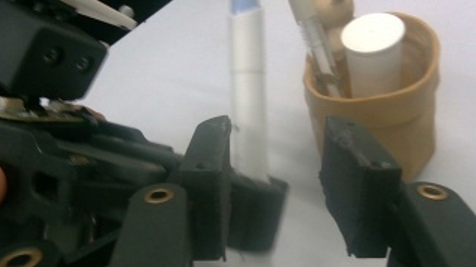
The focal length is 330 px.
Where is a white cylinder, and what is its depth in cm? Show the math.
Pixel: (373, 48)
Opposite edges: (347, 55), (400, 55)
Apparent size = 400 − 347 = 53 px
Physical size ≈ 2.3 cm
Distance from the camera = focal length × physical size / apparent size = 330 × 2.3 / 53 = 14.3 cm
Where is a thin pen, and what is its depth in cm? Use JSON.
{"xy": [307, 27], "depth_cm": 17.0}
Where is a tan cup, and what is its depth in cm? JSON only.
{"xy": [388, 108], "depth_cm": 14.7}
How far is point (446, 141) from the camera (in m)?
0.21
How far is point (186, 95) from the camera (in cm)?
33.6
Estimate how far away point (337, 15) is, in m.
0.17
